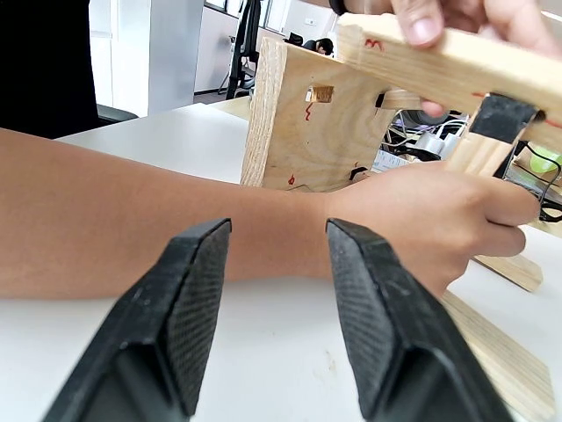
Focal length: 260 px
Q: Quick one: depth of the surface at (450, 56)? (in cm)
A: approximately 13.6 cm
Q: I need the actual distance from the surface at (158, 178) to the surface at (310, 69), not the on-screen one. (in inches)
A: approximately 5.0 in
